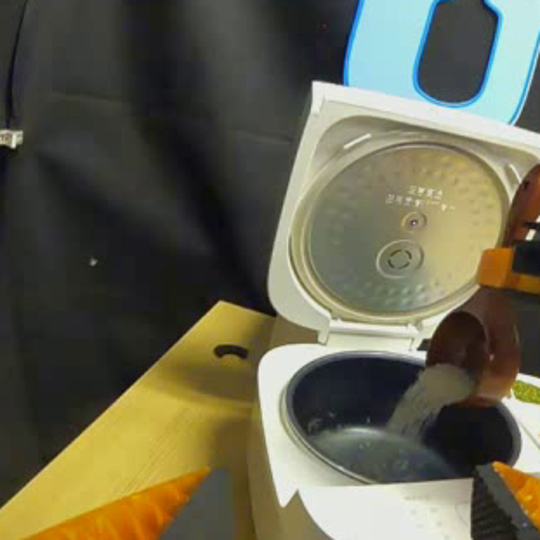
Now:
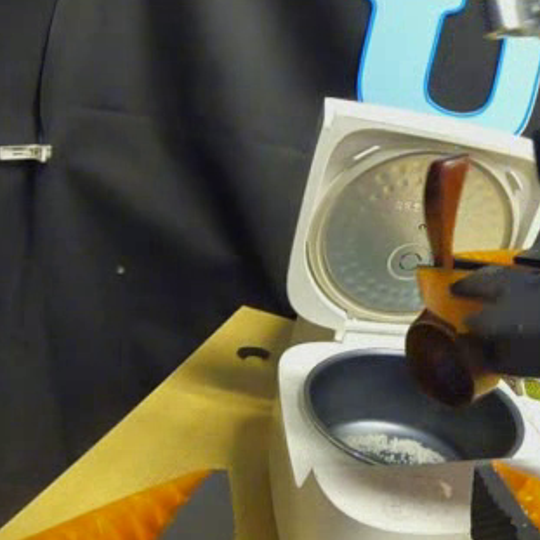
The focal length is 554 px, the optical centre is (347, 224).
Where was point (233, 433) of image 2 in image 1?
[212, 437]
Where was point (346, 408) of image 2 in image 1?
[329, 415]
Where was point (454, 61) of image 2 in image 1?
[445, 49]
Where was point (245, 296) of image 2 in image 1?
[223, 291]
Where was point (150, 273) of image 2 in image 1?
[122, 266]
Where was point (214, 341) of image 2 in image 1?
[189, 338]
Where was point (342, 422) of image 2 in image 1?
[325, 430]
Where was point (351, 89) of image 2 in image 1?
[338, 75]
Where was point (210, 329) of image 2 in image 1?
[186, 325]
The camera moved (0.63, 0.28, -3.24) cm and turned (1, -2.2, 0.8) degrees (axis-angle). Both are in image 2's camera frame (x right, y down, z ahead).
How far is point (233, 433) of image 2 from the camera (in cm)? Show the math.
Same point in image 1: (212, 437)
Lens distortion: too large to triangulate
Depth by eye ≈ 56.9 cm
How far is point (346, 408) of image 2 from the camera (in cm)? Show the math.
Same point in image 1: (329, 415)
Lens distortion: too large to triangulate
Depth by eye ≈ 52.8 cm
